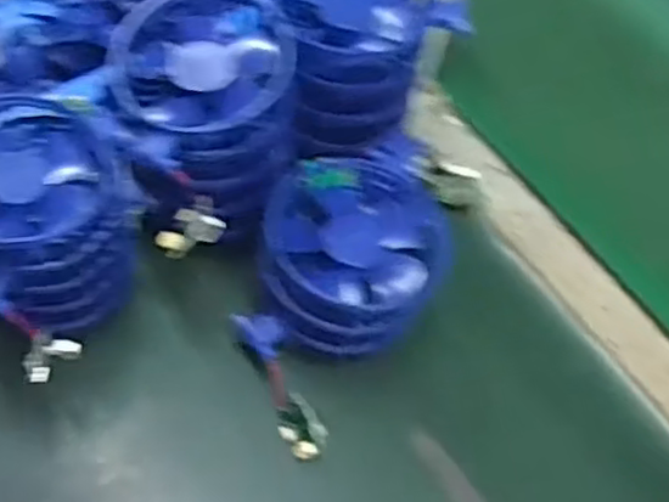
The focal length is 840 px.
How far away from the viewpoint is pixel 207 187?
0.417 metres

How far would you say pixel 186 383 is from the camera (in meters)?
0.462

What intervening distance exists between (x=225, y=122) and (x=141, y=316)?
0.137m

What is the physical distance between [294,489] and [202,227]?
141 millimetres

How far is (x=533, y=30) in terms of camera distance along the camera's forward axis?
2.167ft

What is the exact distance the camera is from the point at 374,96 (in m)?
0.482

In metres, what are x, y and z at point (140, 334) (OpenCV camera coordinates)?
(-0.113, 0.049, 0.475)

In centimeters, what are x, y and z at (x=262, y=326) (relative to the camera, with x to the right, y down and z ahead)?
(-4.1, 4.0, 45.4)

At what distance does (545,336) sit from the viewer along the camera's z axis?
497 mm

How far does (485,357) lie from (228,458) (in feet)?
0.507

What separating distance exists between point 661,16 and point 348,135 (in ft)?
1.053

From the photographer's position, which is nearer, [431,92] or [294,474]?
[294,474]

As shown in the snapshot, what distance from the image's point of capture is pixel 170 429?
17.59 inches

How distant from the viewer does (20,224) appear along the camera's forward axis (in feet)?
1.213

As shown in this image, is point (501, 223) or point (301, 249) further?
point (501, 223)

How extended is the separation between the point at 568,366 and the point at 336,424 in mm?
129

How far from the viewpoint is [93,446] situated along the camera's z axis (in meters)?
0.435

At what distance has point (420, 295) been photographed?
43.7 centimetres

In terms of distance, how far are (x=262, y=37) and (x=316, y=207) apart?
3.75 inches

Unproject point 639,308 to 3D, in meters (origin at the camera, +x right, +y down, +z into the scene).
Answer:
(0.170, 0.031, 0.529)

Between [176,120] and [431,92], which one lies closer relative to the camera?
[176,120]
